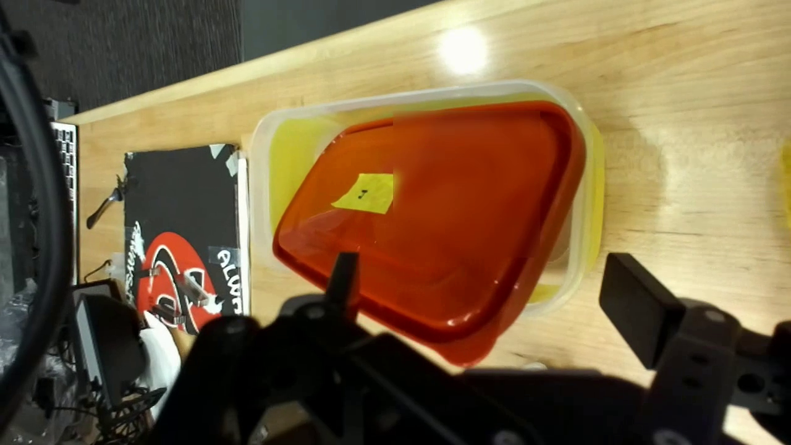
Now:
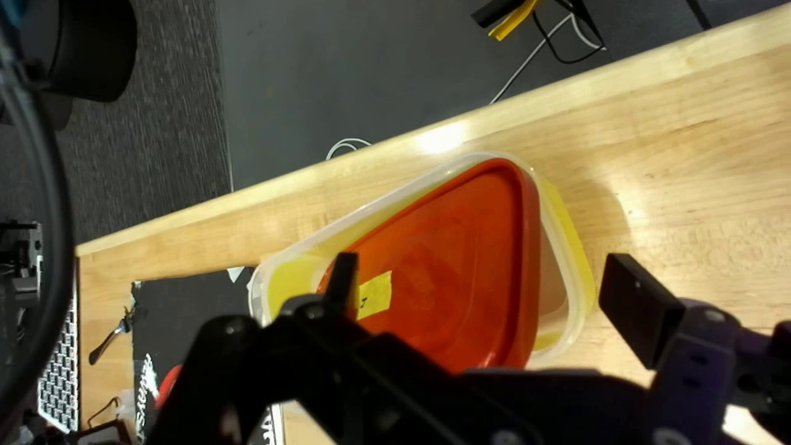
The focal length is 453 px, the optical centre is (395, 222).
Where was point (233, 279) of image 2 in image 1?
[214, 155]
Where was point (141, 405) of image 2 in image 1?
[130, 268]
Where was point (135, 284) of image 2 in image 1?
[127, 155]
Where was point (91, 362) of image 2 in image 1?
[88, 226]
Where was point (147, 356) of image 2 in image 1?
[136, 223]
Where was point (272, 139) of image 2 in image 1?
[287, 37]
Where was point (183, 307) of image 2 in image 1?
[169, 179]
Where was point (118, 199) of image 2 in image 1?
[131, 84]
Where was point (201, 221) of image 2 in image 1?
[189, 97]
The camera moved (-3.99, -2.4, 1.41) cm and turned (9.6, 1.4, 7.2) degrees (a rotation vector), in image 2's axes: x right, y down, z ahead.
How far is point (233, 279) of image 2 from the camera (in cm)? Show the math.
Same point in image 1: (214, 155)
Lens distortion: small
With the camera's turn undone = (214, 155) rotated by (-9.6, -1.4, -7.2) degrees = (200, 255)
Parallax in x = 200 − 233 = -33 px
Pixels from centre = 200 − 395 = -195 px
Depth = (focal length × move right − pixels from centre × move ahead) / parallax = (453 × (-3.99) − (-195) × 1.41) / (-33) = (-1807.47 − (-274.95)) / (-33) = -1532.52 / (-33) = 46.4 cm
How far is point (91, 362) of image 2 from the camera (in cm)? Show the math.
Same point in image 1: (88, 226)
Lens distortion: small
With the camera's turn undone = (88, 226) rotated by (-9.6, -1.4, -7.2) degrees = (72, 344)
Parallax in x = 72 − 91 = -19 px
Pixels from centre = 72 − 395 = -323 px
Depth = (focal length × move right − pixels from centre × move ahead) / parallax = (453 × (-3.99) − (-323) × 1.41) / (-19) = (-1807.47 − (-455.43)) / (-19) = -1352.04 / (-19) = 71.2 cm
